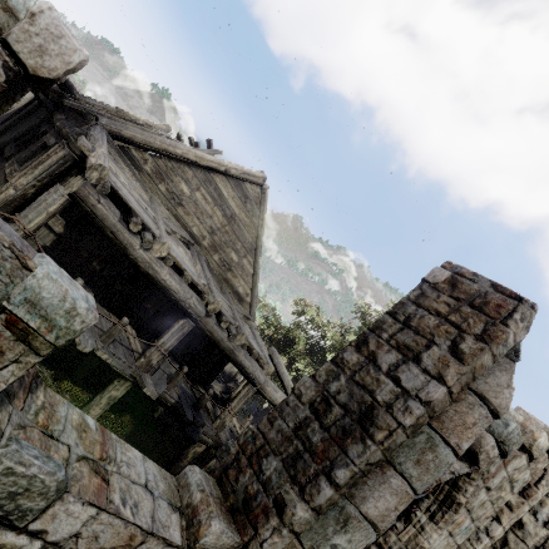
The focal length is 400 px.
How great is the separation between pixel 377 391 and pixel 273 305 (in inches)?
2519

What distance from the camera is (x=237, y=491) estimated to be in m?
4.84

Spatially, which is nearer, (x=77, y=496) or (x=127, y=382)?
(x=77, y=496)

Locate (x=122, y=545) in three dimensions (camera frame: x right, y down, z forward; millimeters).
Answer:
(-1429, 2528, 3600)

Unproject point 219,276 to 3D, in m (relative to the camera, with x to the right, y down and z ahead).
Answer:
(-1.89, 0.07, 13.30)

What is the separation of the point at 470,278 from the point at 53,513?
5269mm

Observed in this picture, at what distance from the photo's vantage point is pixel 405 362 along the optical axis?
16.7 feet

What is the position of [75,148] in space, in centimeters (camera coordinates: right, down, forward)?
(-464, -292, 881)

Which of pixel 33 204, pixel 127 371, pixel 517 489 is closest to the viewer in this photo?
pixel 33 204

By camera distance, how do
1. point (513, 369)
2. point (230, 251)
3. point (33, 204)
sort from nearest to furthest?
1. point (513, 369)
2. point (33, 204)
3. point (230, 251)

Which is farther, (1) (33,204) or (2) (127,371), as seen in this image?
(2) (127,371)

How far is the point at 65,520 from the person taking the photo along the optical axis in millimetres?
3153

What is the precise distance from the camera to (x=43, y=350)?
221cm

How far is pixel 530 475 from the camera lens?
8.26 m

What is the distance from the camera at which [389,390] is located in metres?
4.93

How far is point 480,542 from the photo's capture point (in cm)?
802

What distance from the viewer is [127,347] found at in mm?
10169

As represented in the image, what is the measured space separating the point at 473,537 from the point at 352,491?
516 cm

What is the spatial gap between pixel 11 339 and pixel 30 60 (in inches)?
56.7

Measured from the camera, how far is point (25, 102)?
16747mm

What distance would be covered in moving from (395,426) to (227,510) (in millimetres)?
2171

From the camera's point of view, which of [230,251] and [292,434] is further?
[230,251]

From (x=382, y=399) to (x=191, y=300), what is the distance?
6.10m
